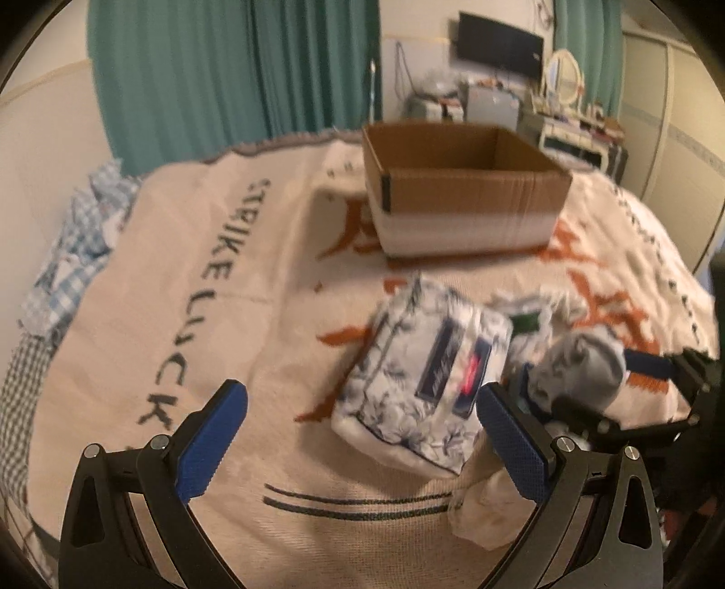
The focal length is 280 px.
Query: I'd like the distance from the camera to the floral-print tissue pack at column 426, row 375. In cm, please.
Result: about 14.8 cm
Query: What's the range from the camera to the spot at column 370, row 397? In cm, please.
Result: about 14.8 cm
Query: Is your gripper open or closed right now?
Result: The gripper is open.
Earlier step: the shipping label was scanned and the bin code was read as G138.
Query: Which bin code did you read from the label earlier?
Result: G138
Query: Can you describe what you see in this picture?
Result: An open gripper is over a bed with a beige patterned blanket, where a floral-print package and some crumpled fabric lie in front of an open cardboard box, with green curtains and furniture behind.
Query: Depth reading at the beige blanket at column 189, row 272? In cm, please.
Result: about 31.6 cm
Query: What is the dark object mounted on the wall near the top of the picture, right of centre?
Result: It is a flat screen, like a TV or monitor.
